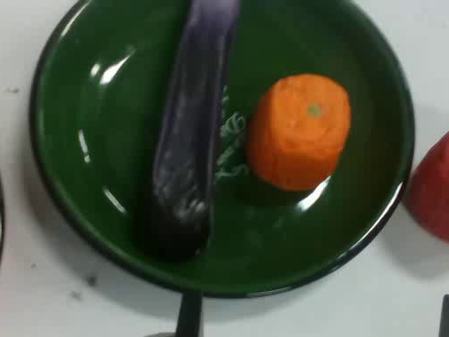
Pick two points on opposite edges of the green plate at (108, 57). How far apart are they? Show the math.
Actual size ≈ 21.7 cm
Opposite edges: (34, 148), (413, 148)
Size in pixels = 413 − 34 = 379 px
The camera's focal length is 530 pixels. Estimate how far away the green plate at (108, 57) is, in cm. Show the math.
Distance from the camera = focal length × actual size / size in pixels = 530 × 21.7 / 379 = 30.3 cm
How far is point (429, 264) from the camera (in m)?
0.333
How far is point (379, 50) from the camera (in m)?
0.332
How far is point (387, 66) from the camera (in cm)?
33.0
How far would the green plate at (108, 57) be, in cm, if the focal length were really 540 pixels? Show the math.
Distance from the camera = focal length × actual size / size in pixels = 540 × 21.7 / 379 = 30.9 cm
